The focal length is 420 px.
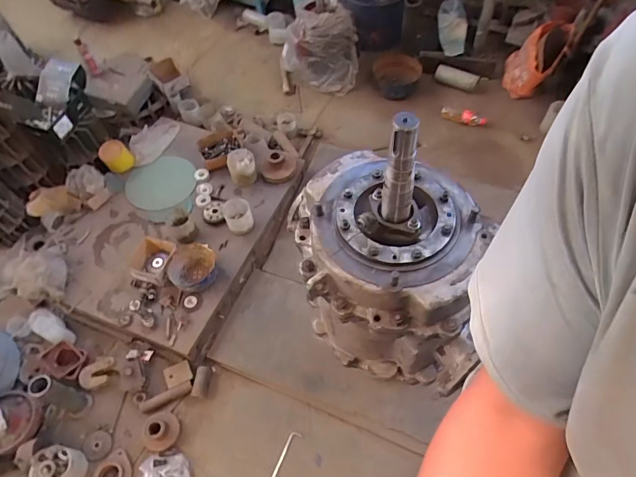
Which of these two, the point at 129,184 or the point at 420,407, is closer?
the point at 420,407

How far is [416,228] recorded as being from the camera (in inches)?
33.99

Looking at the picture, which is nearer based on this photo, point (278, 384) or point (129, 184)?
point (278, 384)

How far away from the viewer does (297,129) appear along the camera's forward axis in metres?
2.111

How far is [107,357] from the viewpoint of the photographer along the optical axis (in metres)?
1.505

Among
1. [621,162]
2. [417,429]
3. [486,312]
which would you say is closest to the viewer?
[621,162]

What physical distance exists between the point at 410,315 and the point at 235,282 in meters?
1.025

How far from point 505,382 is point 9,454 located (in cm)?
159.5

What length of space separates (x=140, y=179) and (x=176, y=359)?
796 mm

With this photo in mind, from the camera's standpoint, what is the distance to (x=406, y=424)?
4.324 feet

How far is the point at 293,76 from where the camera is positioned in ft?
7.901

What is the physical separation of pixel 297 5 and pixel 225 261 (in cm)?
163.1

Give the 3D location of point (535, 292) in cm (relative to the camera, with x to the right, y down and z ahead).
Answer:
(14.9, 3.7, 28.0)

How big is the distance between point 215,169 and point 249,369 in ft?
2.789

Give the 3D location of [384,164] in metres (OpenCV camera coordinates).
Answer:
(0.157, -0.174, 1.002)

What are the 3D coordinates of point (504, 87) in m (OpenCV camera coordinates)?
(1.067, -0.864, 2.402)

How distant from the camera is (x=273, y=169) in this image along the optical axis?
1.807 metres

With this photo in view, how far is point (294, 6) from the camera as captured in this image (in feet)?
8.137

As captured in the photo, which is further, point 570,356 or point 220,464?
point 220,464

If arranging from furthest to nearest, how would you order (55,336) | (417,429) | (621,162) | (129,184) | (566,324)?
(129,184), (55,336), (417,429), (566,324), (621,162)

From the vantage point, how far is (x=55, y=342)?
1.495m

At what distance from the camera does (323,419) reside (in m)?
1.366

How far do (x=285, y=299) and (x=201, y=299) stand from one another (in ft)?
0.980
